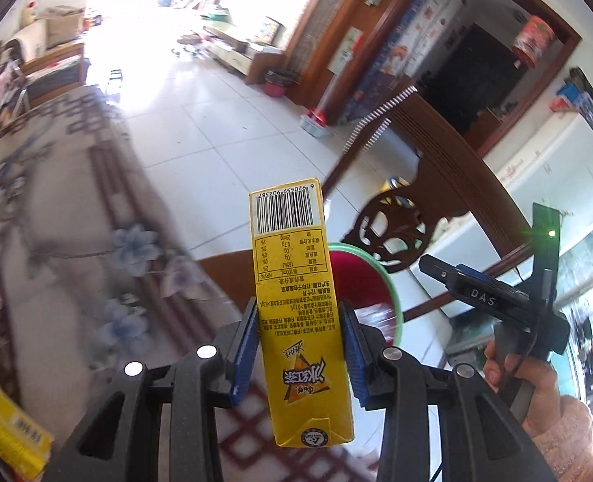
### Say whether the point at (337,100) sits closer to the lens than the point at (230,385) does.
no

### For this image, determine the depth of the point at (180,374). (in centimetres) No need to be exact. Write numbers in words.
six centimetres

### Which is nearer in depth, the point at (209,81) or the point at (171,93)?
the point at (171,93)

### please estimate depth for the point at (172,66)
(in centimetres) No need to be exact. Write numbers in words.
one hundred ninety-two centimetres

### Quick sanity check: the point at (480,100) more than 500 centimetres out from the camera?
no

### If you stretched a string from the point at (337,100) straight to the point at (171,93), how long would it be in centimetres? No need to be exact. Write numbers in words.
one hundred forty-one centimetres

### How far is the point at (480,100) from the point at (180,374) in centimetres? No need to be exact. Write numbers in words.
three hundred ninety-four centimetres

